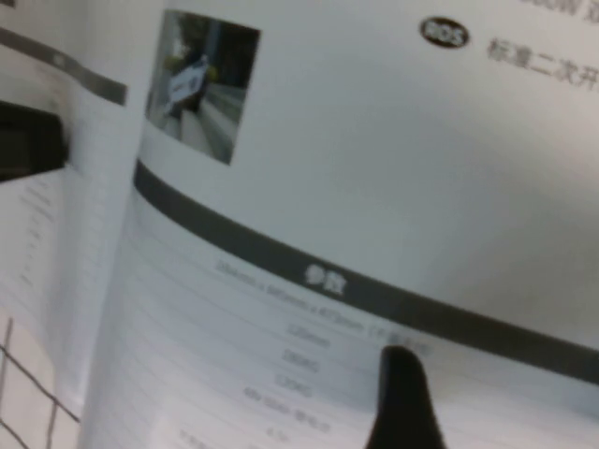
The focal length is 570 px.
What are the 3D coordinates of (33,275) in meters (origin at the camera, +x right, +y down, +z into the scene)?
(-0.128, 0.019, 0.276)

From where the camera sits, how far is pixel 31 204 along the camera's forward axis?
0.880ft

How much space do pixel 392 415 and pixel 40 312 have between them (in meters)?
0.23

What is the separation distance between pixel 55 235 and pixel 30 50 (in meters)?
0.08

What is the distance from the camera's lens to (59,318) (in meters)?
0.26

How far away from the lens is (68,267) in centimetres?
25.3

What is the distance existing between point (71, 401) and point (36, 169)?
108 millimetres

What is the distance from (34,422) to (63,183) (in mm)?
126

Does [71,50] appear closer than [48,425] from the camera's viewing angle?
Yes

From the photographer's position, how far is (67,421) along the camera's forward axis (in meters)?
0.27

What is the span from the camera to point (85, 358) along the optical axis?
250 millimetres

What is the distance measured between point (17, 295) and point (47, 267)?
3.4 cm

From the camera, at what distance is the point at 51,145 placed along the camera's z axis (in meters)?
0.24

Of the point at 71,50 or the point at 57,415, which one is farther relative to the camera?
the point at 57,415

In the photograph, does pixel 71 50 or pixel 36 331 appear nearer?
pixel 71 50

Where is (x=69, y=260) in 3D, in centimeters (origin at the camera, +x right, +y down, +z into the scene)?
(-10.1, 1.1, 25.2)

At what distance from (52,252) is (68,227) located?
0.02m

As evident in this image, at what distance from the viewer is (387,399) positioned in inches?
3.71

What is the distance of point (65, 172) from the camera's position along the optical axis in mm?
246

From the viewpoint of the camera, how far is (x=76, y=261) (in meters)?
0.25

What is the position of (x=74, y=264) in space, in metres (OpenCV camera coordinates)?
(-0.097, 0.012, 0.249)
